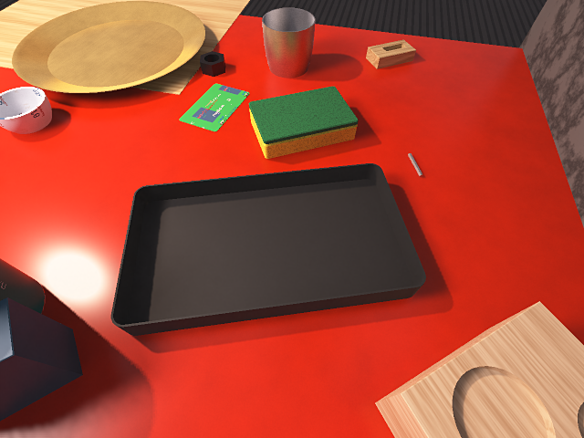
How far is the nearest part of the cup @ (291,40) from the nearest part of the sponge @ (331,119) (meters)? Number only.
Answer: 0.069
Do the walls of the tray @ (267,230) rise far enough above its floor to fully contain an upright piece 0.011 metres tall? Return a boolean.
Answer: true
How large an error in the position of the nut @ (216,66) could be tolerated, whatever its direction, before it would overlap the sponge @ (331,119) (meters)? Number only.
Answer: 0.113
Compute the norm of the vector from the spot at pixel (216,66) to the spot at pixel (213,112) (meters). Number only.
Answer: 0.085
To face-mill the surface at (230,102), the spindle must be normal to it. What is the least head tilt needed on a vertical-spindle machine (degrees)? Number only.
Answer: 0
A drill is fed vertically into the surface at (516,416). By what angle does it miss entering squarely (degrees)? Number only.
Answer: 0
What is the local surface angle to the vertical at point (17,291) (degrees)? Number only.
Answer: 0
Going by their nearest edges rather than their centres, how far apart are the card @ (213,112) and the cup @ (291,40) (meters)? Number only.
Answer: 0.053
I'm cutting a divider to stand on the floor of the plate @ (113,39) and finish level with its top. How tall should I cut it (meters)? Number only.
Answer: 0.015
